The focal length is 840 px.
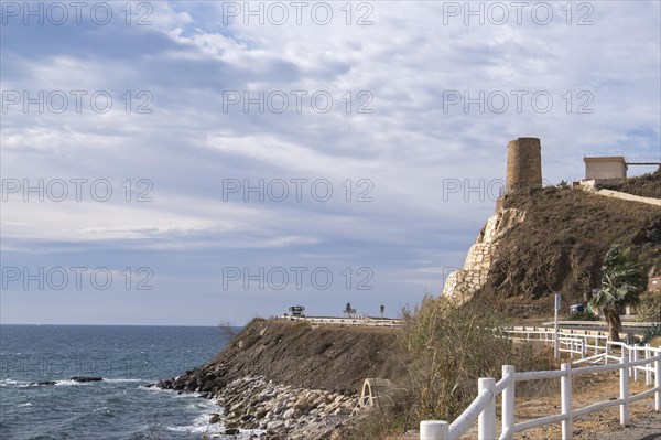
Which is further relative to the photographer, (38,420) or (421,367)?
(38,420)

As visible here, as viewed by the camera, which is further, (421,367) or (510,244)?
(510,244)

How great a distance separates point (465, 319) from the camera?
1884cm

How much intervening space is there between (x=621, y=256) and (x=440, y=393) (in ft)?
69.7

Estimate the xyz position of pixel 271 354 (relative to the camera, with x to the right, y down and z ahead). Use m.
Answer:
(-3.98, 9.07, 56.38)

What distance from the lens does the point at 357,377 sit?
42.2 m

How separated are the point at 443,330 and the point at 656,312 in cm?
3305

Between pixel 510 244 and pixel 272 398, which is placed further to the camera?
pixel 510 244

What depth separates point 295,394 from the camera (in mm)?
43125

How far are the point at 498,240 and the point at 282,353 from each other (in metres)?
31.1

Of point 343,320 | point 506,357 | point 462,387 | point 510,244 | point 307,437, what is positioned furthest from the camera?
point 510,244

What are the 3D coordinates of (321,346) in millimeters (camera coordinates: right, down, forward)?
(-565, 7651, 50469)

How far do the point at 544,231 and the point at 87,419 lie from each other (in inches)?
1851

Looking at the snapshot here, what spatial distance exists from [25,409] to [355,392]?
22403 millimetres

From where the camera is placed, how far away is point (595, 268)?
2741 inches

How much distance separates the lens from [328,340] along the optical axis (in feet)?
169

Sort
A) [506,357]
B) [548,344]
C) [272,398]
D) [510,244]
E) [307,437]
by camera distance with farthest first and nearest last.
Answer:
[510,244] → [272,398] → [548,344] → [307,437] → [506,357]

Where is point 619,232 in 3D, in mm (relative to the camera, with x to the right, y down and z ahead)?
(25324, 1061, 73188)

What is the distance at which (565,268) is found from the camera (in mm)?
70812

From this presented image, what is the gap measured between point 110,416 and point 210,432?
12189mm

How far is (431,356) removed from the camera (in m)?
16.3

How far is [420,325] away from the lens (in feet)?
60.6

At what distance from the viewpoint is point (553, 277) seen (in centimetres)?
7038
